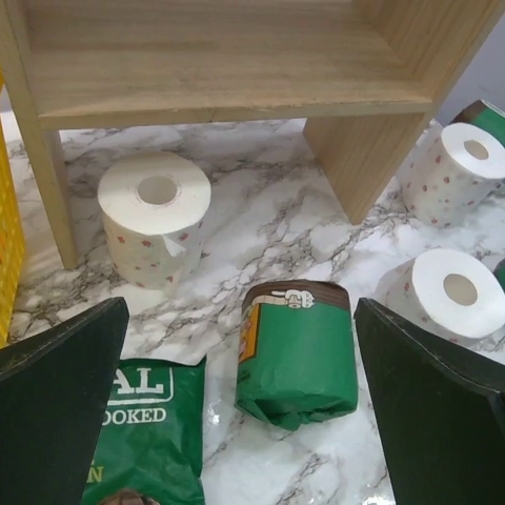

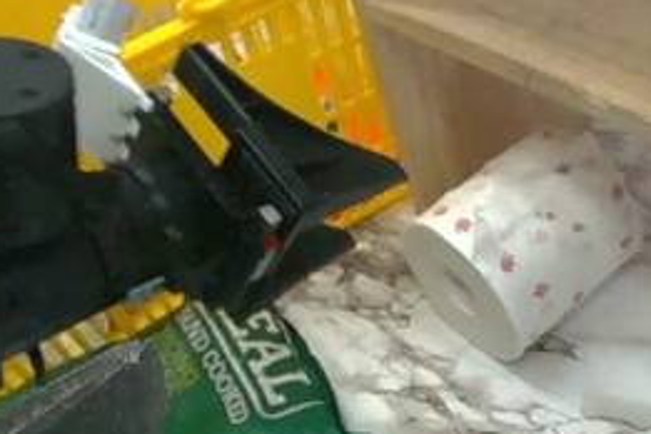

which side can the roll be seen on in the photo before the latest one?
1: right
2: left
1
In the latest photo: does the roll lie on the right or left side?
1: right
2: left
1
